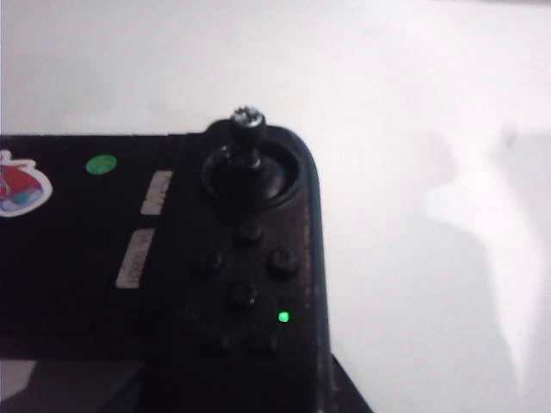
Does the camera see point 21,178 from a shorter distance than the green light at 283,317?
No.
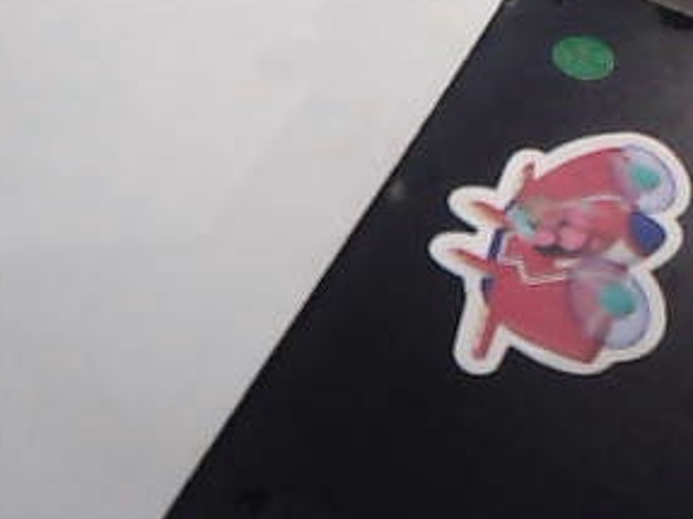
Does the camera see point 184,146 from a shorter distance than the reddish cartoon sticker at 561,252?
No.
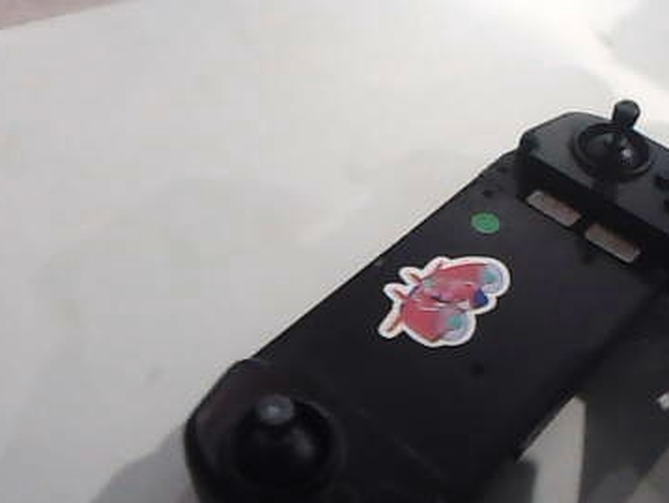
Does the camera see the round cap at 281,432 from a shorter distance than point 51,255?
Yes.
